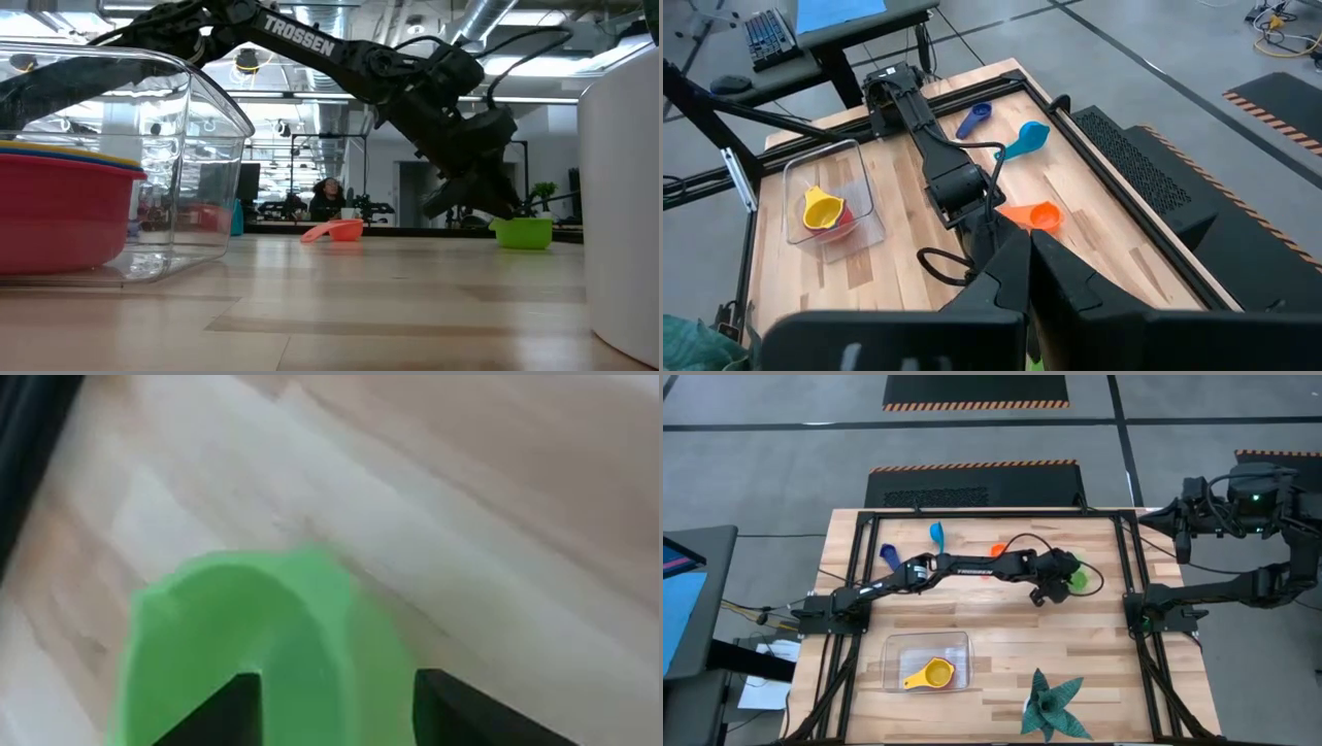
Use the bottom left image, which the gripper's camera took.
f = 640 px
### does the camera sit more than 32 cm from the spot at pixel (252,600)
No

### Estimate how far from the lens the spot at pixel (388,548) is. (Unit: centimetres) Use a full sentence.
The camera is separated from the spot at pixel (388,548) by 16.4 cm.

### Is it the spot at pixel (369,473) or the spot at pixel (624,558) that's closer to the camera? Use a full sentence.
Comparing how far the spot at pixel (369,473) and the spot at pixel (624,558) are from the camera, the nearer is the spot at pixel (624,558).

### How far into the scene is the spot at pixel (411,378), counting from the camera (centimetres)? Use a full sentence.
The distance between the lens and the spot at pixel (411,378) is 16.6 cm.

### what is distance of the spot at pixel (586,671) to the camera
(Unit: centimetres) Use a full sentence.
Along the camera's viewing axis, the spot at pixel (586,671) is 13.2 cm out.

